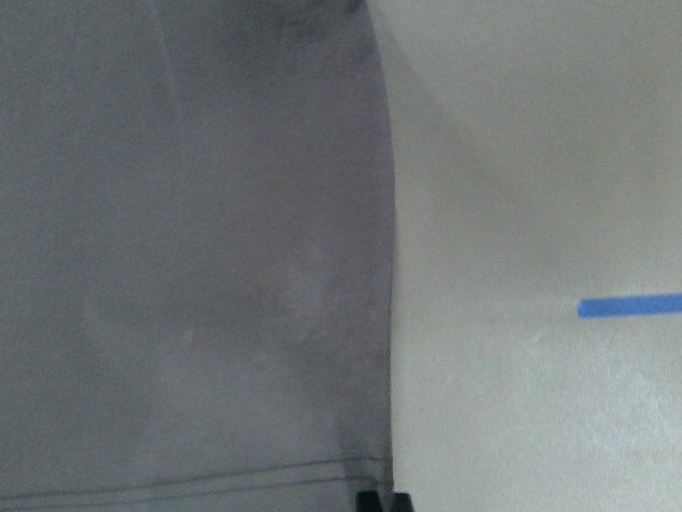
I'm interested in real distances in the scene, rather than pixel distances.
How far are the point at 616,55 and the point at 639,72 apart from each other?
0.01m

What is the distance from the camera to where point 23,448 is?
237 millimetres

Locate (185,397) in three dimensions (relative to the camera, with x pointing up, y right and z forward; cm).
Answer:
(-6.6, -7.2, 22.9)

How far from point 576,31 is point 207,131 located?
0.567ft

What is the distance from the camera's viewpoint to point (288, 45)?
0.24 m

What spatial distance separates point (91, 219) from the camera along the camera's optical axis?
0.803ft

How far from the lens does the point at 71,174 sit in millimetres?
248

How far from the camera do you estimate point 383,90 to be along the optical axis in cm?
23.3

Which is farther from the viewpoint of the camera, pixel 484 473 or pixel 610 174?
pixel 484 473

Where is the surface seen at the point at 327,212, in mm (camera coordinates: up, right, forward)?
(20, -7, 232)

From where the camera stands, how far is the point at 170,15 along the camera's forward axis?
0.797 feet

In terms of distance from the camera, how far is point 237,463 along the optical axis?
0.22 metres

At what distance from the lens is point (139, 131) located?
0.805 ft

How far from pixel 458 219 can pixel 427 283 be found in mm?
33

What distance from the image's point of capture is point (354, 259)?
230 millimetres

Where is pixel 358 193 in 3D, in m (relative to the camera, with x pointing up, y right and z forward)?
(0.029, 0.008, 0.231)

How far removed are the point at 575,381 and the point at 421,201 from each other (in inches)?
4.38

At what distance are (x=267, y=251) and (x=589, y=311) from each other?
0.15m
